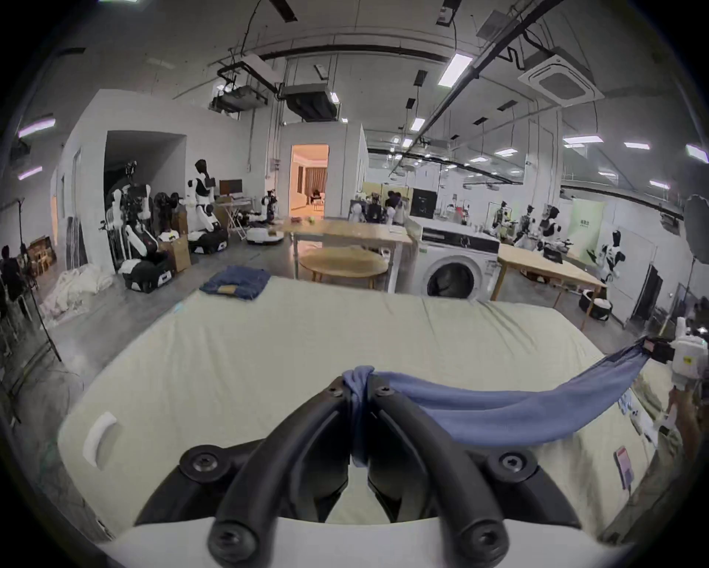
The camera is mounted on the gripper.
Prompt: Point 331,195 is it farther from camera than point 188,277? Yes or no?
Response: yes

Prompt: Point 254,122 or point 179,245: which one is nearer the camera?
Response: Point 179,245, by the look of it.

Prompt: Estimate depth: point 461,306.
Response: Around 0.88 m.

